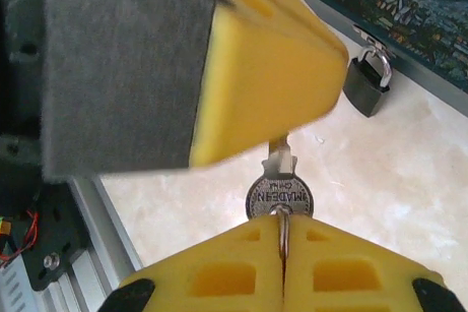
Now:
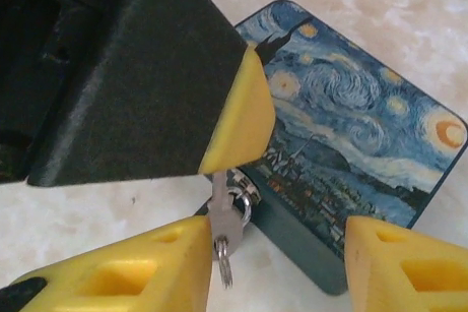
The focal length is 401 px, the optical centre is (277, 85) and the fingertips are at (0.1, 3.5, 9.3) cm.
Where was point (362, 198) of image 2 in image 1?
out of view
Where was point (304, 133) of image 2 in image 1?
out of view
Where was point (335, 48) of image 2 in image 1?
out of view
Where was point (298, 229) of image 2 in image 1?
[433, 76]
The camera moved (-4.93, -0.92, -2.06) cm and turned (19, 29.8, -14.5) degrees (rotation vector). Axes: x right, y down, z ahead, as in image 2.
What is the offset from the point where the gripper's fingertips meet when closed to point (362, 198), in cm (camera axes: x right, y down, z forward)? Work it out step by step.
In image 1: out of view, so can't triangulate
Depth by eye ≈ 22.2 cm
Right of the camera = (x - centre x) * depth / focal length = (362 - 277) * 22.2 / 401 = 4.7 cm
Down from the camera = (y - centre y) * depth / focal length = (198 - 85) * 22.2 / 401 = 6.3 cm
Offset = (right, down, depth) - fingertips = (4.7, 6.3, 22.2) - (0.1, 3.5, 9.3) = (4.6, 2.8, 12.9) cm
Is that point where the fingertips would close? no
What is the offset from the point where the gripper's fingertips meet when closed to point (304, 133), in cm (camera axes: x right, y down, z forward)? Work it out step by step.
In image 1: out of view, so can't triangulate
Depth by eye ≈ 24.4 cm
Right of the camera = (x - centre x) * depth / focal length = (304 - 277) * 24.4 / 401 = 1.6 cm
Down from the camera = (y - centre y) * depth / focal length = (133 - 85) * 24.4 / 401 = 2.9 cm
Offset = (right, down, depth) - fingertips = (1.6, 2.9, 24.4) - (0.1, 3.5, 9.3) = (1.5, -0.6, 15.1) cm
Is that point where the fingertips would close? no
